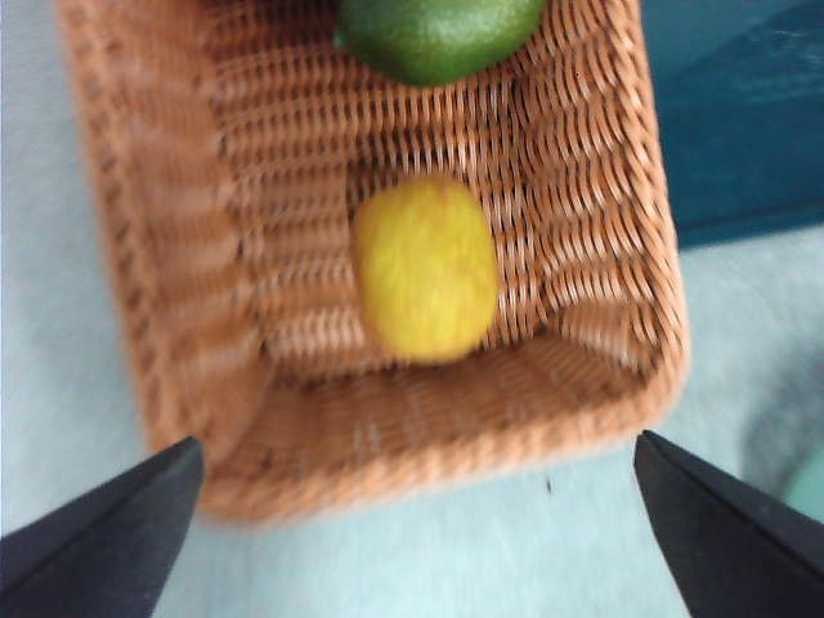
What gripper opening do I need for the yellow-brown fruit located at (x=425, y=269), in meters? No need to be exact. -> 0.05 m.
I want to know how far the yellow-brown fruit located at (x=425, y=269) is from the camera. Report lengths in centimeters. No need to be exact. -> 21 cm.
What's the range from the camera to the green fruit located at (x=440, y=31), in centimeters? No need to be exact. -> 22 cm.
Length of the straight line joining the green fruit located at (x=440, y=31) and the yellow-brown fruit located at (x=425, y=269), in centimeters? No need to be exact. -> 9 cm.
